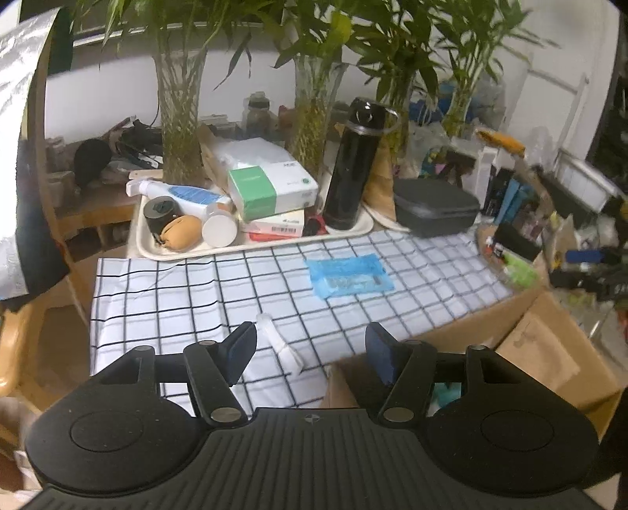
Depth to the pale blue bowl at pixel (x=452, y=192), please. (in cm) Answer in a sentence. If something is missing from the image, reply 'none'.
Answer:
none
Where in the image can you see a checked tablecloth? If something is missing from the image, reply 'none'.
Answer:
(x=177, y=298)
Is there a small white tube in view? (yes/no)
Answer:
yes
